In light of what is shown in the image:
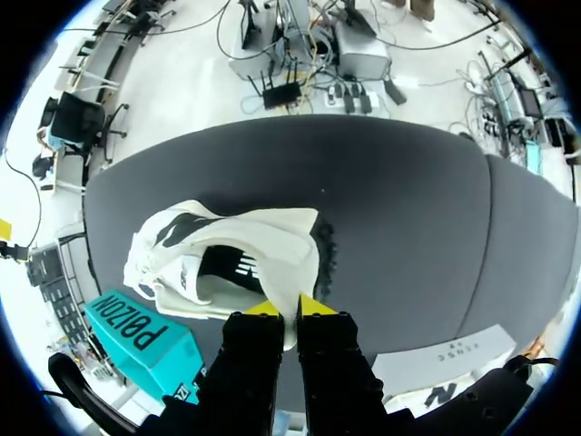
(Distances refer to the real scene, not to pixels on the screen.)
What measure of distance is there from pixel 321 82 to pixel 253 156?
839 millimetres

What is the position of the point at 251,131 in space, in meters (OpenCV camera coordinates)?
(-0.059, -0.138, 0.261)

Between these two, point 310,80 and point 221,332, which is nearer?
point 221,332

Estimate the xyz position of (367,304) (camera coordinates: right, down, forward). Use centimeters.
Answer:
(11.9, 12.7, 26.3)

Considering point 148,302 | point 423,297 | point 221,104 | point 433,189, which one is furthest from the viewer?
point 221,104

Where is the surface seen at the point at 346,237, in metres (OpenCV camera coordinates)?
(0.076, 0.020, 0.256)

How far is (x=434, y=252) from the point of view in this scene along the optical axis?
0.232m

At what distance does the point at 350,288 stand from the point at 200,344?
1.224 feet

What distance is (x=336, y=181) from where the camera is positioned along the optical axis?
0.248m

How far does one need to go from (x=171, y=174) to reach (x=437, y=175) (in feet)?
1.469

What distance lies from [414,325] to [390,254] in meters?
0.155

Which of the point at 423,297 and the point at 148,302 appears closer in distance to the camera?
the point at 423,297

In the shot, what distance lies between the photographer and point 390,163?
22.9 cm

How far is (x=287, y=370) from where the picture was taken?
0.314m

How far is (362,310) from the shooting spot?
0.266 meters

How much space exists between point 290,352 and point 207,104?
142.3 centimetres

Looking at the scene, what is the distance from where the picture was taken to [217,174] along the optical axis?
0.921ft

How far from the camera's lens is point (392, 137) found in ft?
0.732

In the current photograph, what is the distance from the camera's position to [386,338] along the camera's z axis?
0.265 metres

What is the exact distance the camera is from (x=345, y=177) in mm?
245

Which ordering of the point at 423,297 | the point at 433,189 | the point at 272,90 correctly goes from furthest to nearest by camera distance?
1. the point at 272,90
2. the point at 423,297
3. the point at 433,189

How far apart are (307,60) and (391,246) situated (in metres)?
0.993

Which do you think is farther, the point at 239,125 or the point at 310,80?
the point at 310,80
